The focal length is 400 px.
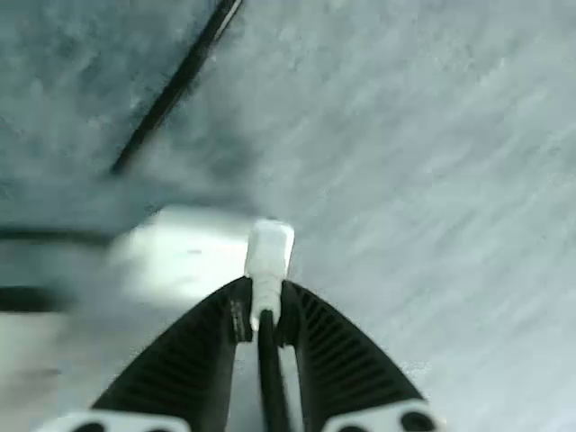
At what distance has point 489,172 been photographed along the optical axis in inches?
6.54

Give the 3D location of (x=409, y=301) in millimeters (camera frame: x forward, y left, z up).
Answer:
(177, -49, -37)

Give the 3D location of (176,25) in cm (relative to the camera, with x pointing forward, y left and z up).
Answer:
(14.3, 4.3, 6.7)

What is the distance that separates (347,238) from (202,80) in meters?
0.084

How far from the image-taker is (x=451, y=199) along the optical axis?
0.550ft

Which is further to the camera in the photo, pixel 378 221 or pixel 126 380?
pixel 378 221

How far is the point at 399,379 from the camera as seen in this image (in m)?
0.085

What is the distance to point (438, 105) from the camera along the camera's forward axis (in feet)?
0.515

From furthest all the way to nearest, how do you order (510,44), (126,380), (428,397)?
1. (428,397)
2. (510,44)
3. (126,380)

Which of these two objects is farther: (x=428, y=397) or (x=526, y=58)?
(x=428, y=397)

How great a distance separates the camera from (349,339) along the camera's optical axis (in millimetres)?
99

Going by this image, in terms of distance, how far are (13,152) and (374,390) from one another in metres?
0.152

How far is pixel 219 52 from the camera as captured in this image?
0.147 metres

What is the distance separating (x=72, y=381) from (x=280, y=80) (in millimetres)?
153

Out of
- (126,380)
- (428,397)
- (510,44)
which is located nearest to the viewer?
(126,380)

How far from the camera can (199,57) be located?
0.482 ft

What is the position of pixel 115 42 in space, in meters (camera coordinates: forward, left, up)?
(0.144, 0.065, 0.061)

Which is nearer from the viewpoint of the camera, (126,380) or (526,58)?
(126,380)

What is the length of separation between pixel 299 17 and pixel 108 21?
6.7 centimetres

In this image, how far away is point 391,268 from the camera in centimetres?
17.3

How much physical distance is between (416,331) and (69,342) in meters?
0.149

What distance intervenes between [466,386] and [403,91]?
0.135 metres

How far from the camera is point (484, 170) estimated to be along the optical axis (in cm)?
16.6
